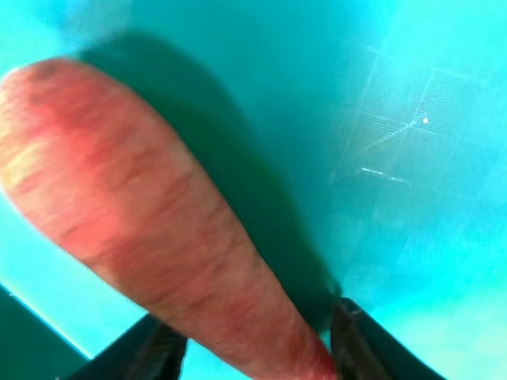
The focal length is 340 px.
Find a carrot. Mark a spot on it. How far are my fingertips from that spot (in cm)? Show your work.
Where the fingertips would meet: at (257, 312), depth ~ 9.5 cm
Carrot: at (133, 211), depth ~ 6.0 cm
Ahead = object depth - fingertip depth = 6.0 - 9.5 = -3.5 cm
Right of the fingertips ~ -2.1 cm
Down from the fingertips ~ -3.0 cm
Straight-line distance = sqrt(ahead**2 + right**2 + down**2) = sqrt((-3.5)**2 + (-2.1)**2 + (-3.0)**2) = 5.1 cm
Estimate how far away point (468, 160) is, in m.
0.082
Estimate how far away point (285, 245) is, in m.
0.089
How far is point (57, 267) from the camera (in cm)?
8.8
